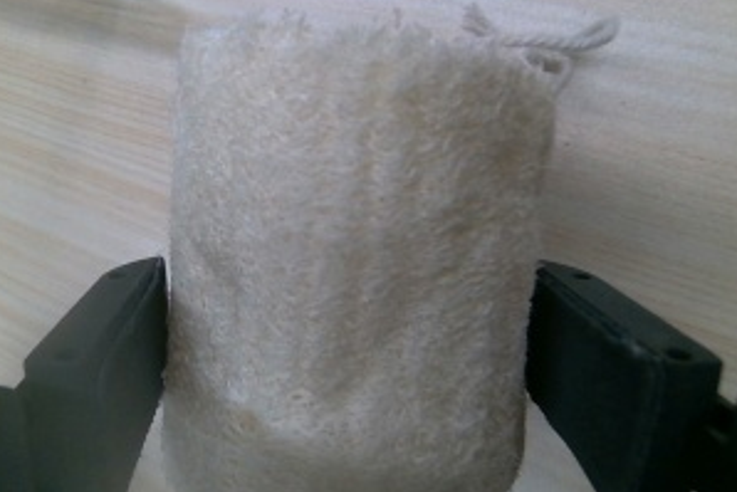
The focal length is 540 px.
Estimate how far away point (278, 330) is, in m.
0.072
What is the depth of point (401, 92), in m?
0.063
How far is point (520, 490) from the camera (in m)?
0.148
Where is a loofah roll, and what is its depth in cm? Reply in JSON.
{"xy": [364, 132], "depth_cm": 6.4}
